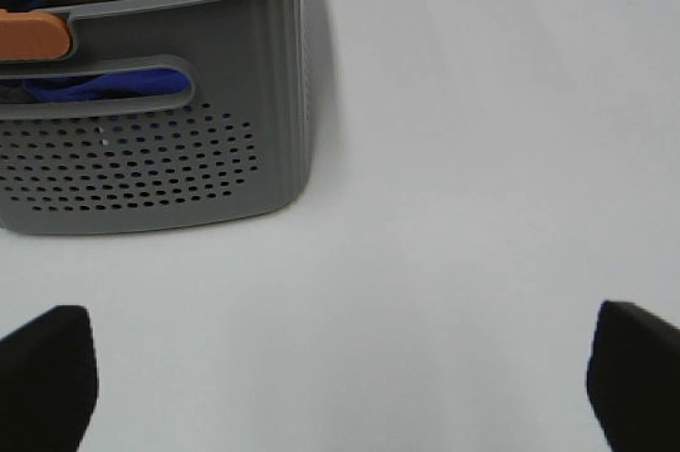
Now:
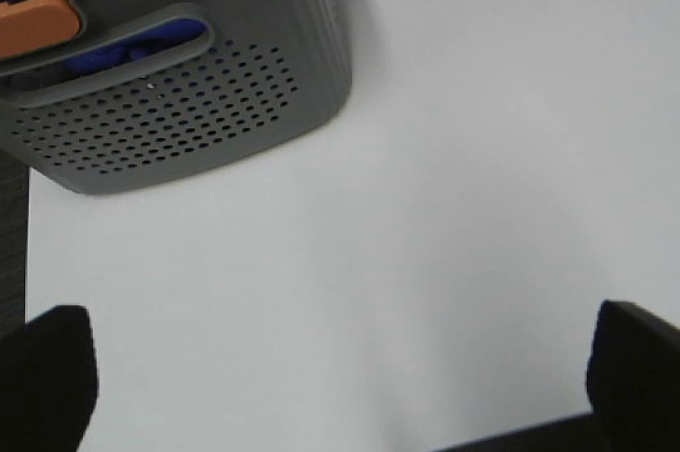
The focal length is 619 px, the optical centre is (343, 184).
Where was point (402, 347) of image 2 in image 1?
[303, 450]
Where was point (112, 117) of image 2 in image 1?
[67, 151]
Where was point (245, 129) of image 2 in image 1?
[195, 198]
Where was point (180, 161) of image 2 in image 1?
[119, 215]
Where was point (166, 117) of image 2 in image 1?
[121, 164]
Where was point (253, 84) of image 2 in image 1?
[216, 153]
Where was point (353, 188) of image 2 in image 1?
[288, 279]
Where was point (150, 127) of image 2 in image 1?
[101, 171]
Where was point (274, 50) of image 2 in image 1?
[246, 125]
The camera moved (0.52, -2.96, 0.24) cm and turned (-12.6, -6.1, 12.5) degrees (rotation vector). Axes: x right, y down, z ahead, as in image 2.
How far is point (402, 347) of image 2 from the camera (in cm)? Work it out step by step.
Same point in image 1: (303, 450)
Lens distortion: small
Without the rotation = (303, 450) rotated by (12.6, 6.1, -12.5) degrees = (410, 297)
Disparity in y = 297 − 347 = -50 px
Pixels from centre = 297 − 184 = 113 px
Depth = (focal length × move down − pixels from centre × move ahead) ÷ disparity = (619 × (-2.96) − 113 × 0.24) ÷ (-50) = (-1832.24 − 27.12) ÷ (-50) = -1859.36 ÷ (-50) = 37.2 cm
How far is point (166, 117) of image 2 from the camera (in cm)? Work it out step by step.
Same point in image 1: (121, 164)
Lens distortion: small
Without the rotation = (121, 164) rotated by (12.6, 6.1, -12.5) degrees = (175, 70)
Disparity in y = 70 − 117 = -47 px
Pixels from centre = 70 − 184 = -114 px
Depth = (focal length × move down − pixels from centre × move ahead) ÷ disparity = (619 × (-2.96) − (-114) × 0.24) ÷ (-47) = (-1832.24 − (-27.36)) ÷ (-47) = -1804.88 ÷ (-47) = 38.4 cm
